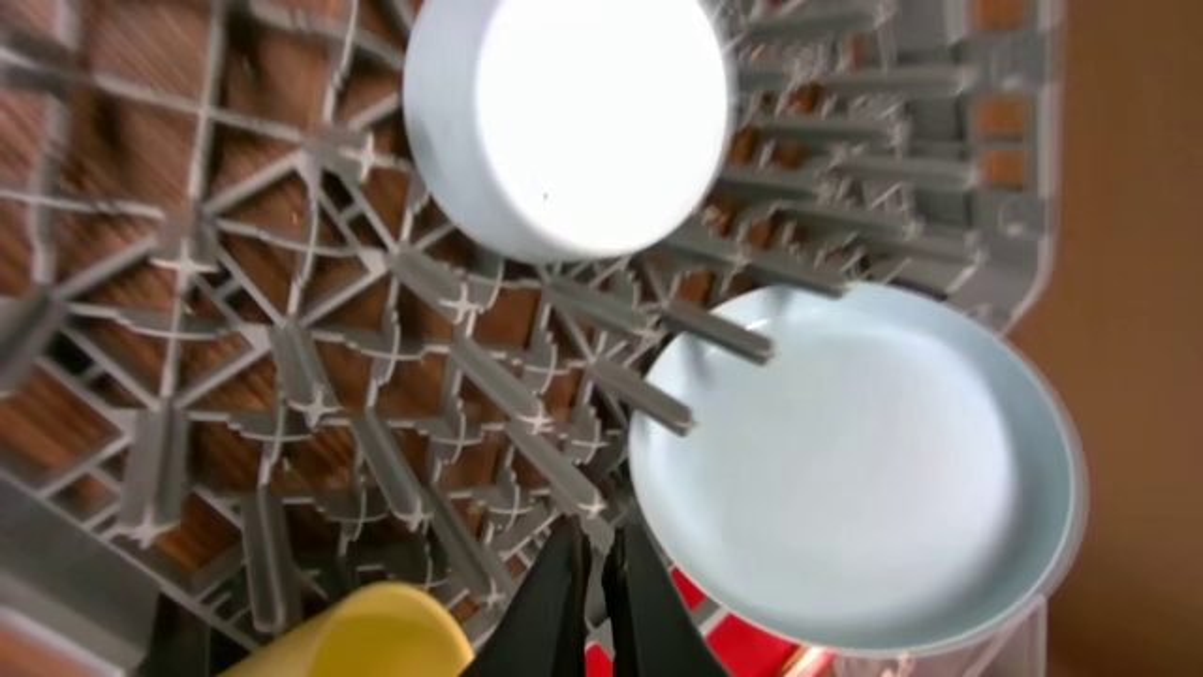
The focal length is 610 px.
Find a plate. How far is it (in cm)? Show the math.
Position in the image: (861, 501)
Edge pixels: (632, 470), (1083, 470)
Span in pixels = 1083 - 632 = 451 px
True span: about 18.4 cm
Distance = focal length * true span / span in pixels = 610 * 18.4 / 451 = 24.9 cm
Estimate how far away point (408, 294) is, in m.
0.27
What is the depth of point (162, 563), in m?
0.25
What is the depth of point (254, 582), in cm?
20.5
